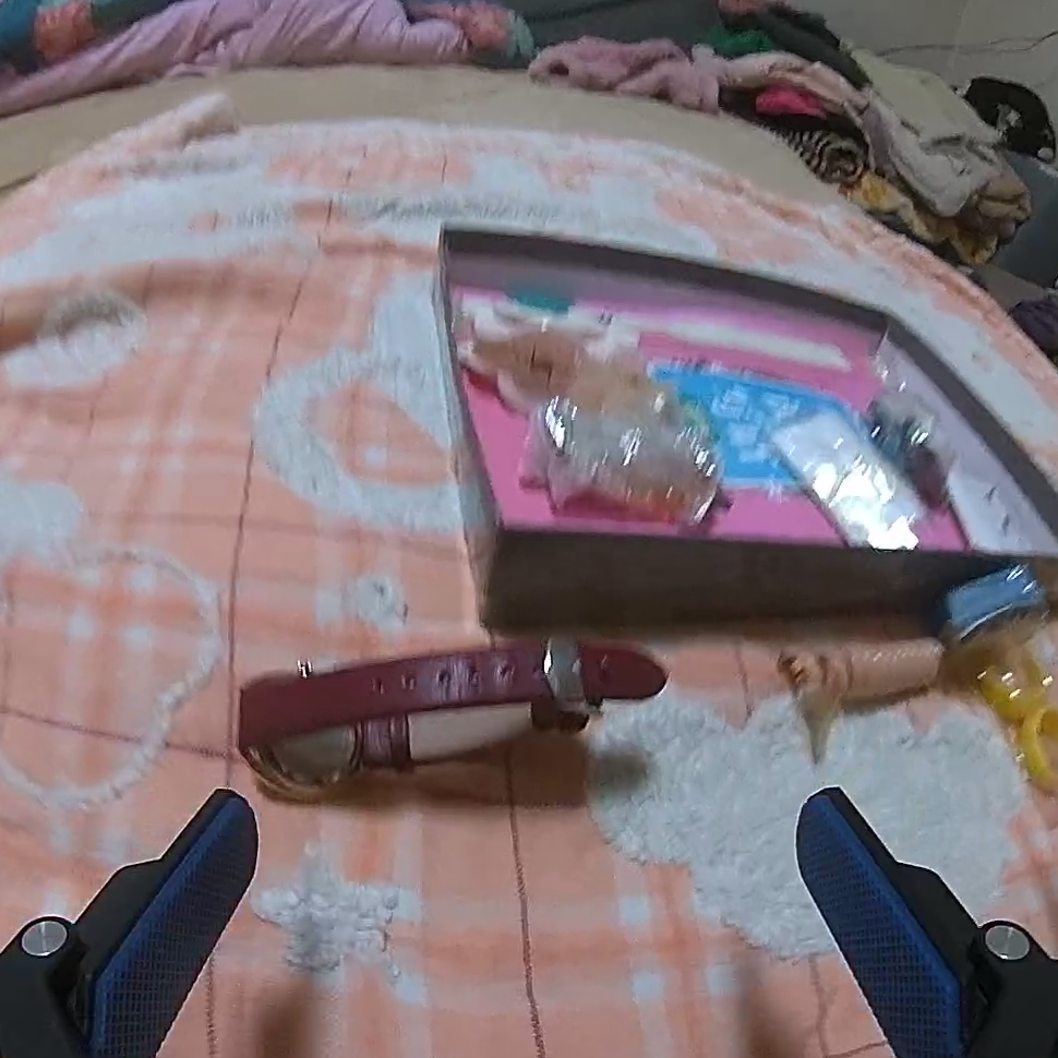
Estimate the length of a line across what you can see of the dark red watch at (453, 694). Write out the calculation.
Real span ≈ 9.8 cm
Edges: (238, 749), (634, 649)
Apparent span = √((634 - 238)² + (749 - 649)²) = 408 px
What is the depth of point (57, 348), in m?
0.24
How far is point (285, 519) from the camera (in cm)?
20.7
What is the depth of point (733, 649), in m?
0.21
